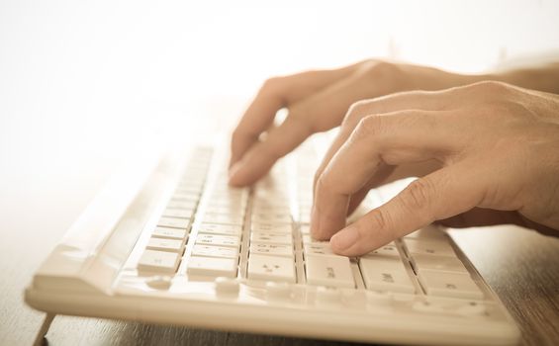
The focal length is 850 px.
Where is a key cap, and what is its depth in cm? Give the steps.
Pixel: (449, 285)
Edge pixels: (419, 278), (482, 293)
Apparent size = sqrt((482 - 419)^2 + (293 - 278)^2) = 65 px
Physical size ≈ 1.7 cm
Distance = focal length * physical size / apparent size = 850 * 1.7 / 65 = 22.2 cm
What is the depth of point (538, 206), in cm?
24.5
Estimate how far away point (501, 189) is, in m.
0.237
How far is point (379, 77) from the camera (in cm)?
31.5
